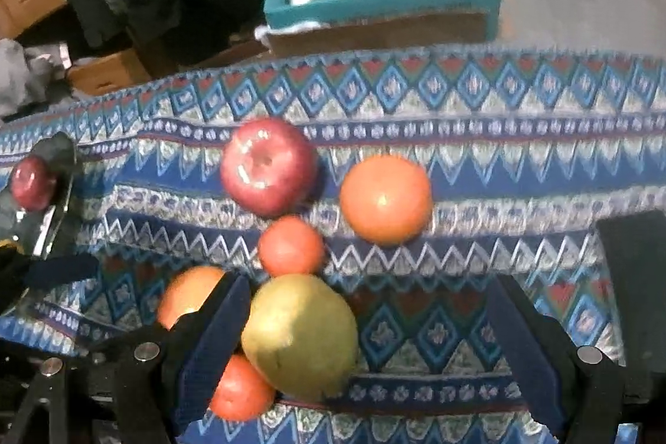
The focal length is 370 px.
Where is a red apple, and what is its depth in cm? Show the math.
Location: (269, 161)
Edges: (243, 208), (295, 127)
Apparent span = √((295 − 243)² + (208 − 127)²) = 96 px
Physical span ≈ 6.6 cm
Depth = focal length × physical span ÷ apparent span = 370 × 6.6 ÷ 96 = 25.4 cm
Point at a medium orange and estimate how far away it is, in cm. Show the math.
Location: (384, 193)
Edges: (339, 200), (432, 200)
Apparent span = 432 − 339 = 93 px
Physical span ≈ 6.0 cm
Depth = focal length × physical span ÷ apparent span = 370 × 6.0 ÷ 93 = 23.9 cm
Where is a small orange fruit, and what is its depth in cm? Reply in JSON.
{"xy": [289, 246], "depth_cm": 22.6}
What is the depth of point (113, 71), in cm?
78.7
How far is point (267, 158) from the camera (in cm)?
24.2
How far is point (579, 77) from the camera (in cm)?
28.8
